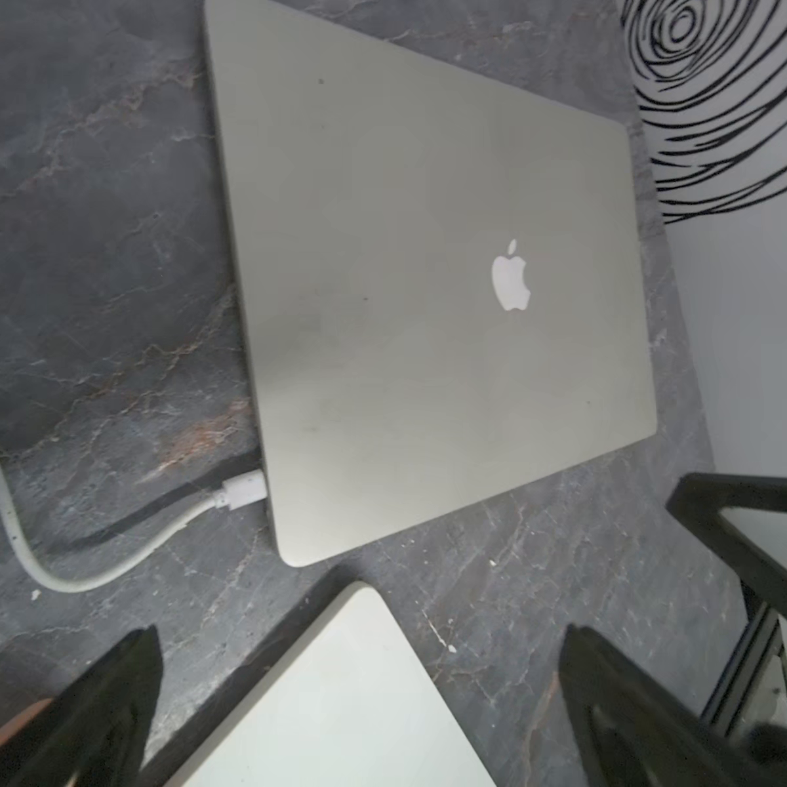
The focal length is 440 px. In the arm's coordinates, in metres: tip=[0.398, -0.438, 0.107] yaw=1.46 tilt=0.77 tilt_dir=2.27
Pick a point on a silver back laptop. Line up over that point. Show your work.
Silver back laptop: at (413, 286)
Spot straight below the gripper: (224, 549)
Offset right in the picture ~ 0.084 m
Offset up in the picture ~ 0.107 m
Picture right, in the arm's axes = (cos(yaw), sin(yaw)) = (cos(1.46), sin(1.46)) = (0.111, 0.994)
Picture up, in the arm's axes = (-sin(yaw), cos(yaw)) = (-0.994, 0.111)
Move = offset right * picture right + offset up * picture up = 0.084 * (0.111, 0.994) + 0.107 * (-0.994, 0.111) = (-0.097, 0.095) m
Goal = tip + move = (0.398, -0.438) + (-0.097, 0.095) = (0.301, -0.343) m
Length of the move = sqrt((-0.097)**2 + 0.095**2) = 0.136 m
Lined up before the move (within 0.02 m)? 0.136 >= 0.02, so no
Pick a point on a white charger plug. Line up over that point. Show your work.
White charger plug: at (243, 488)
Spot straight below the gripper: (224, 549)
Offset right in the picture ~ 0.004 m
Offset up in the picture ~ 0.023 m
Picture right, in the arm's axes = (cos(yaw), sin(yaw)) = (cos(1.46), sin(1.46)) = (0.111, 0.994)
Picture up, in the arm's axes = (-sin(yaw), cos(yaw)) = (-0.994, 0.111)
Move = offset right * picture right + offset up * picture up = 0.004 * (0.111, 0.994) + 0.023 * (-0.994, 0.111) = (-0.022, 0.007) m
Goal = tip + move = (0.398, -0.438) + (-0.022, 0.007) = (0.376, -0.431) m
Length of the move = sqrt((-0.022)**2 + 0.007**2) = 0.023 m
Lined up before the move (within 0.02 m)? 0.023 >= 0.02, so no
